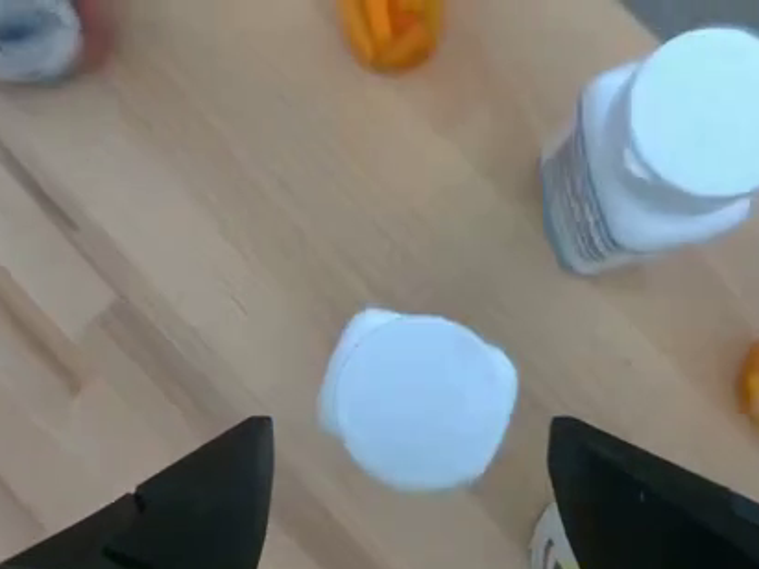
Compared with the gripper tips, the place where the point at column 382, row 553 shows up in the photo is lower.
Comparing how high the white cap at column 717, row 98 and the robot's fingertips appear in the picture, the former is higher.
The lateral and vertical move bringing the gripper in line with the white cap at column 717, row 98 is 7.3 cm right and 5.9 cm up.
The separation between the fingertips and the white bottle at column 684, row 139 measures 9.6 cm.
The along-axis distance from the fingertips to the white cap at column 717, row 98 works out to 5.5 cm.
